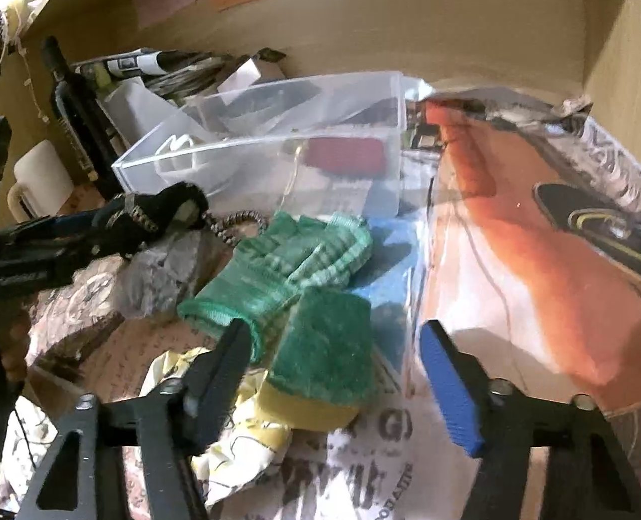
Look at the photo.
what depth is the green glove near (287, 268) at ~169 mm
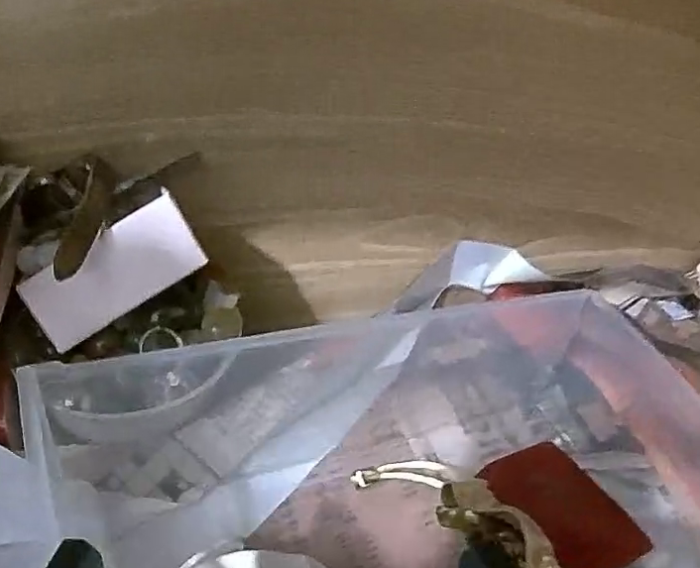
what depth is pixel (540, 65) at ~320 mm
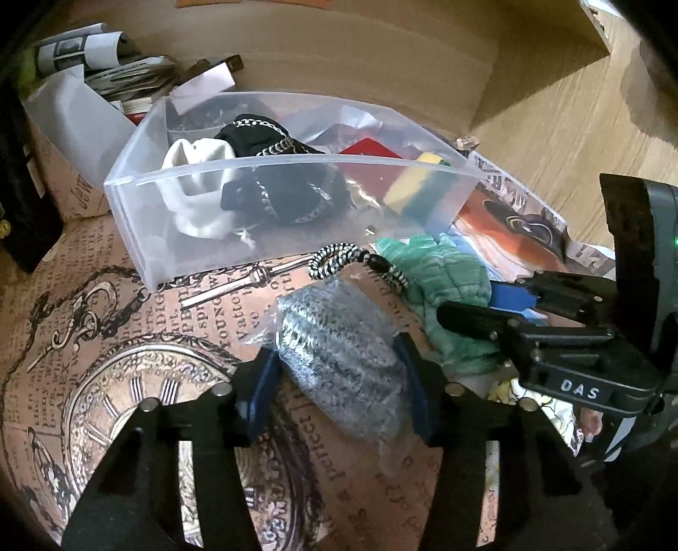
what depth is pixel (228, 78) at ~204 mm
